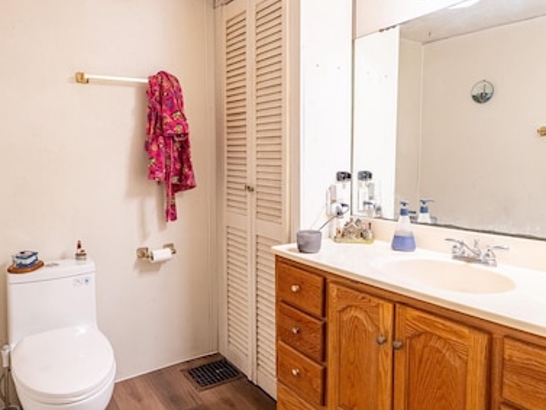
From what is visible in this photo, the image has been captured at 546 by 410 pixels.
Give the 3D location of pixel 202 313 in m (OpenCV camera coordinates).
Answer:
(-0.47, 0.70, 2.59)

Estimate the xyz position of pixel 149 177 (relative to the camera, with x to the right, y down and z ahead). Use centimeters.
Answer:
(-69, -16, 218)

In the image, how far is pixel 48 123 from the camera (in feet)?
6.47

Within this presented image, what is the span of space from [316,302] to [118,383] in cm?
142

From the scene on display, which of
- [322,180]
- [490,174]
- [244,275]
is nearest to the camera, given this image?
[490,174]

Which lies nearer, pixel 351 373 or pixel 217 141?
pixel 351 373

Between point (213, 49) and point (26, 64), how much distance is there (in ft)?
3.48

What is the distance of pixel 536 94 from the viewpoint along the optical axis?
1477mm

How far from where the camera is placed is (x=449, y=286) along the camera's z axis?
62.6 inches

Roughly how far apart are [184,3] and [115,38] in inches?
19.7

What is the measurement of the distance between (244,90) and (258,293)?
1142 millimetres

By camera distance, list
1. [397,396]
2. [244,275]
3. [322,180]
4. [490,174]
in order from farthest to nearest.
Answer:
[244,275] → [322,180] → [490,174] → [397,396]

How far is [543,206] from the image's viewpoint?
1.48m

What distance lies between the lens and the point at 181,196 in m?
2.43

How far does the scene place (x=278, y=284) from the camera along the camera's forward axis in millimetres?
1830

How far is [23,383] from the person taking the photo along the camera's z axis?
4.82ft

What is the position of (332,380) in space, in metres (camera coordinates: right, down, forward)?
(0.22, 0.68, 1.59)

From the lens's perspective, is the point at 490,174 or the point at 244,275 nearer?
the point at 490,174

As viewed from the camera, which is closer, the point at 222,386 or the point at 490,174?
the point at 490,174

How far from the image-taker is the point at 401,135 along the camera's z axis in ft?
6.46

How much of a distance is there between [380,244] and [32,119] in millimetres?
1824

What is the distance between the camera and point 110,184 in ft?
7.14

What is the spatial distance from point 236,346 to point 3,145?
1.71m
